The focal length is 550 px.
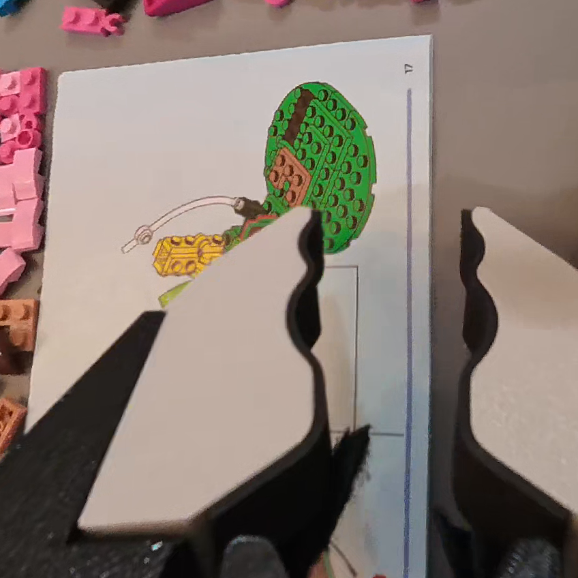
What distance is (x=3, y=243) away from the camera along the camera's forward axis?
0.20m

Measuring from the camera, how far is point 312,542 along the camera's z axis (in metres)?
0.15

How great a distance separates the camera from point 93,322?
18.5cm

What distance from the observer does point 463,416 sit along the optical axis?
0.241 ft

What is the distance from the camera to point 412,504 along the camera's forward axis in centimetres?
14.2

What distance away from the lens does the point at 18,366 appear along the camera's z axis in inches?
7.62

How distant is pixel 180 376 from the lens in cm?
8.6

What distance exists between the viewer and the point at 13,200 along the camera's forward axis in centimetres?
19.7
